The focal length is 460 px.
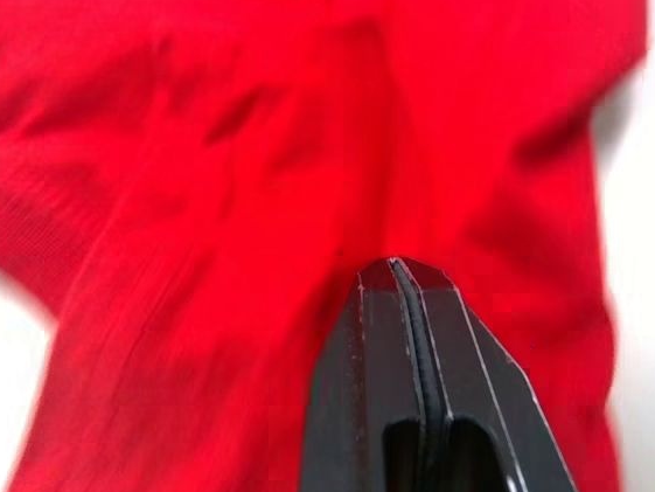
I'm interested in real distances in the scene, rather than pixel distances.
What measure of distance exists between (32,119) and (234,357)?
7.3cm

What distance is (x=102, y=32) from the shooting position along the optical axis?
0.108 meters

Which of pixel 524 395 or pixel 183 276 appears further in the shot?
pixel 183 276

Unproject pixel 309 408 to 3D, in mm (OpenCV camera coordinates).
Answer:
(-2, 21, 61)

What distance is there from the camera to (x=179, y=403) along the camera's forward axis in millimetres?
83

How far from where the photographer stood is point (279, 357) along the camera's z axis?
0.085m

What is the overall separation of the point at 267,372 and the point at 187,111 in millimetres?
62

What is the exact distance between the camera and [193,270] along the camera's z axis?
0.091 meters

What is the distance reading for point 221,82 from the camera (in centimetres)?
10.8

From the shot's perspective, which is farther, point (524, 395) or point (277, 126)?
point (277, 126)

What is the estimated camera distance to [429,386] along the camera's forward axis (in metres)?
0.060

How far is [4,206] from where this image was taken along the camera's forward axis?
3.92 inches

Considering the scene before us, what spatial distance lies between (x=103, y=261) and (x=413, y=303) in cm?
6.3

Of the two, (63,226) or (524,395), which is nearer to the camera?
(524,395)

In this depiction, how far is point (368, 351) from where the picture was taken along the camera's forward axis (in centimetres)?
6.4

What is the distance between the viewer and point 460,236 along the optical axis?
9.8 centimetres

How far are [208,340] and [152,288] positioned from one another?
1.5 centimetres

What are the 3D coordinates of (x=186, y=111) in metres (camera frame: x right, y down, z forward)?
(-0.033, -0.031, 0.107)

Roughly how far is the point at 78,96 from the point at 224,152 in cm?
3.7

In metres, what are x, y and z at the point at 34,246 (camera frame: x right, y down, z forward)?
(-0.062, 0.000, 0.098)

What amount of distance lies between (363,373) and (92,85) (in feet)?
0.301
